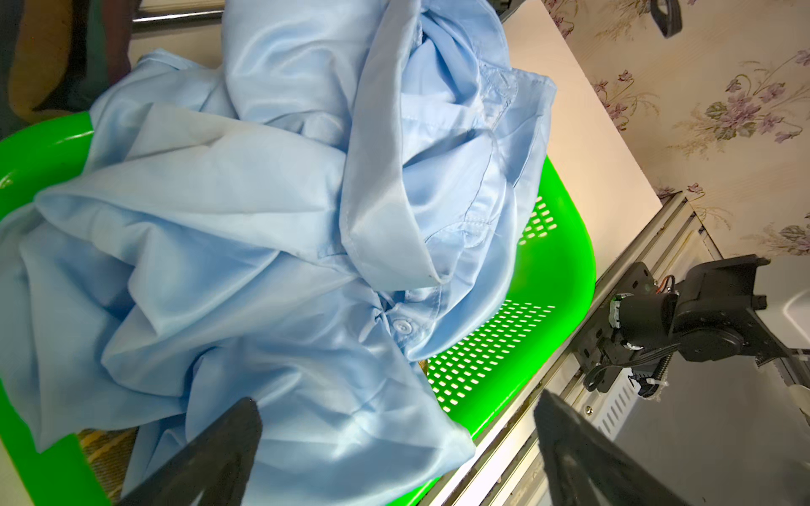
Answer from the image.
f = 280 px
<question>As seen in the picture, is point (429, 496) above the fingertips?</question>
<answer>No.</answer>
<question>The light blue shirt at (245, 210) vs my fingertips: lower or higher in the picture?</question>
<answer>Higher.</answer>
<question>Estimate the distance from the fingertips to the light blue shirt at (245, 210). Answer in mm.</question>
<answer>106 millimeters.</answer>
